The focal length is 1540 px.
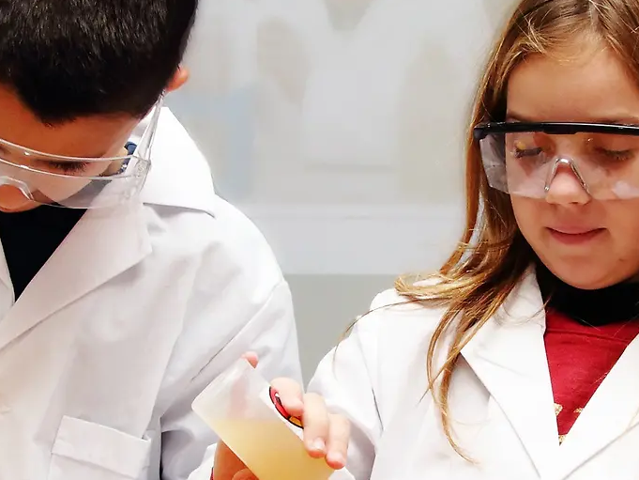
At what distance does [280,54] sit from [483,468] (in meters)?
2.82

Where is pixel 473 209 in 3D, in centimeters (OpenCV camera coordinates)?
(17, -3, 171)

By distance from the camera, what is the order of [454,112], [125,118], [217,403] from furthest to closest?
1. [454,112]
2. [125,118]
3. [217,403]

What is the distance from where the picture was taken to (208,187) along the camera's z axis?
183cm

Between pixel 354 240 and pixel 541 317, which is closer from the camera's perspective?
pixel 541 317

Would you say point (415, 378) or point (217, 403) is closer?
point (217, 403)

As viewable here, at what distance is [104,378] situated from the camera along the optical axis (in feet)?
5.45

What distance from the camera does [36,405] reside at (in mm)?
1624

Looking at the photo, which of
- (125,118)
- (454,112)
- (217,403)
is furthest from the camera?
(454,112)

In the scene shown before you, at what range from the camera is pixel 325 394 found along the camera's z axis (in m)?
1.60

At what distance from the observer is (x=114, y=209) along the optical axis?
1615 millimetres

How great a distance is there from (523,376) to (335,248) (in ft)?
8.51

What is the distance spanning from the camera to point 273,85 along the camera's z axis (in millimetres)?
4184

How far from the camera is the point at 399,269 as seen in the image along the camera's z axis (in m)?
4.11

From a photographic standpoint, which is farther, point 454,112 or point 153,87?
point 454,112

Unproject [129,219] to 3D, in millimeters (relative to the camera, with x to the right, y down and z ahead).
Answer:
(-206, -22, 1686)

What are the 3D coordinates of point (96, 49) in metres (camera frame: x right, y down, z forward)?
(-0.20, -0.17, 1.41)

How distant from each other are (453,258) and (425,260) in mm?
2372

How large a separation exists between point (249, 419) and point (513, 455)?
0.39m

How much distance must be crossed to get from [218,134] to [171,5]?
8.89ft

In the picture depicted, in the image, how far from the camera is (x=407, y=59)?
4.13 metres

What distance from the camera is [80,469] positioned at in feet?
5.33

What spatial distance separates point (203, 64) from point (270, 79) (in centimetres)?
19
